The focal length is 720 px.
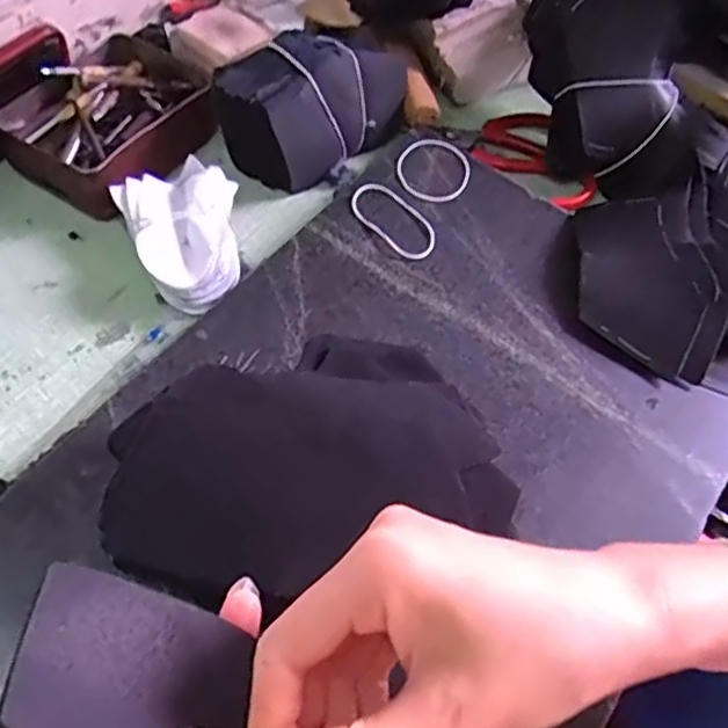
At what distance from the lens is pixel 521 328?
0.451 metres

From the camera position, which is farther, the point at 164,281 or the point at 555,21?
the point at 555,21

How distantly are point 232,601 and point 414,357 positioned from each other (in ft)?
0.627

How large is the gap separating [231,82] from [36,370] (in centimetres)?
22.8

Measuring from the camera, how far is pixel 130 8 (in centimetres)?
55.6

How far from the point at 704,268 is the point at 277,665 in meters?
0.359

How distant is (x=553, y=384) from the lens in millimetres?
429

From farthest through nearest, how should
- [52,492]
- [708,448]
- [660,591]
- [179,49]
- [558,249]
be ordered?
[179,49], [558,249], [708,448], [52,492], [660,591]

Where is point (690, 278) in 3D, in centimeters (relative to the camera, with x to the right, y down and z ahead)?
(20.1, -5.3, 44.4)

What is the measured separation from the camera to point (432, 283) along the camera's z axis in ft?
1.517

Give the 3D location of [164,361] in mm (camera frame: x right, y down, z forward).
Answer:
(-115, -2, 414)

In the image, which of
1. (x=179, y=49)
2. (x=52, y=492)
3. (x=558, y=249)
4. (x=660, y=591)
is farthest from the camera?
(x=179, y=49)

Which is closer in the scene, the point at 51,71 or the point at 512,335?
the point at 512,335

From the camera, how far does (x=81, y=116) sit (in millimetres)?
494

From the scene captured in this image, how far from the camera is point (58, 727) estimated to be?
0.652 feet

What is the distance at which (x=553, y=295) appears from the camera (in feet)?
1.513

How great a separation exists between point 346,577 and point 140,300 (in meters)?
0.301

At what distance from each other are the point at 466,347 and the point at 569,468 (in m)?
0.094

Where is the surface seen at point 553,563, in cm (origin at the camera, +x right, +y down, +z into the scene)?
(6.3, 6.6, 23.9)

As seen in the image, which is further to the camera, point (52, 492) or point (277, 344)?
point (277, 344)

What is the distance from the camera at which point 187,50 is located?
0.532 metres

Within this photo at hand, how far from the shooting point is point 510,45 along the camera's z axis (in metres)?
0.570

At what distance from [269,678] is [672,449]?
28.8cm
